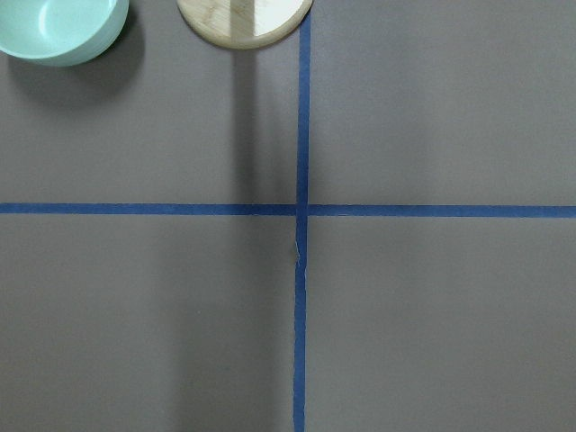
**Question:** What distance separates point column 258, row 287 from the camera?
**Answer:** Looks like 370 millimetres.

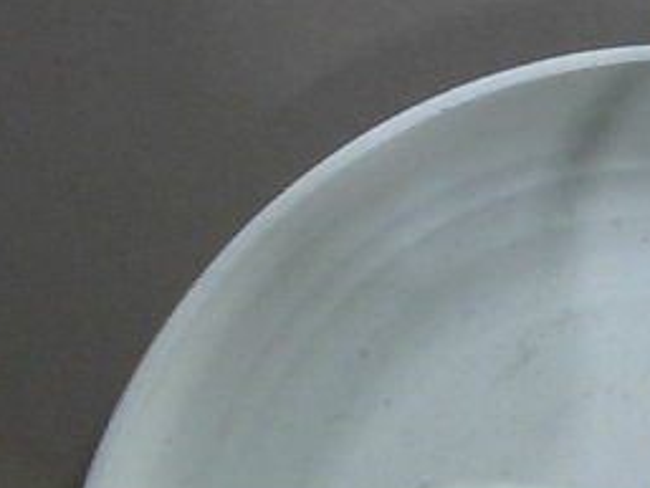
**Question:** What distance separates point column 547, row 403 from the camera?
**Answer:** Looks like 217 millimetres.

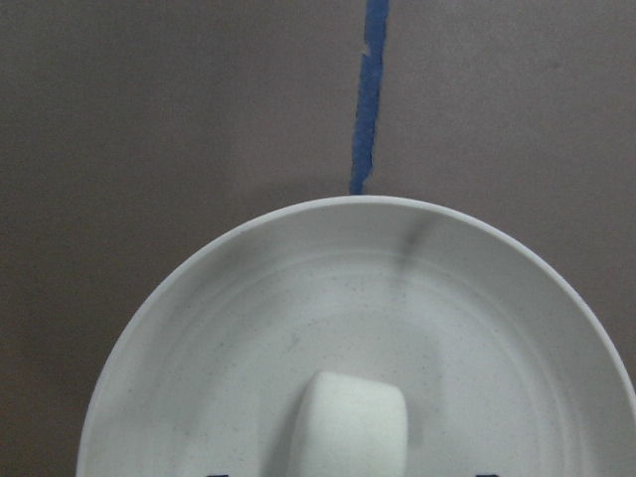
**Question:** What distance separates point column 142, row 176 from the camera?
**Answer:** Looks like 196 millimetres.

